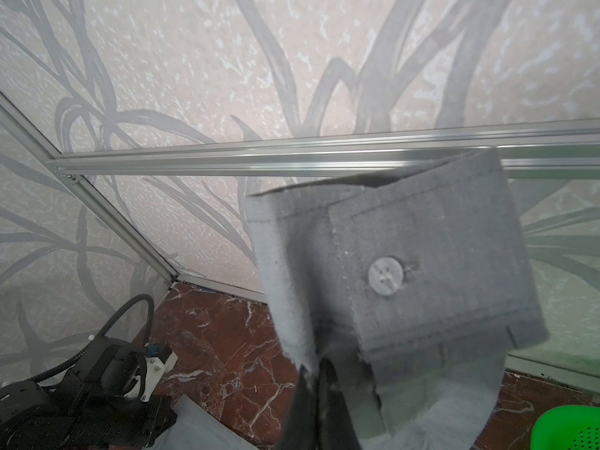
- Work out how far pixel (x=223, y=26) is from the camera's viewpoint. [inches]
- 10.2 inches.
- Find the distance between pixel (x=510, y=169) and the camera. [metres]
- 0.202 metres.
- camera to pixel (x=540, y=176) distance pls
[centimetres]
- 19.5 centimetres.
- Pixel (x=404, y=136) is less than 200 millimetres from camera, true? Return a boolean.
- False
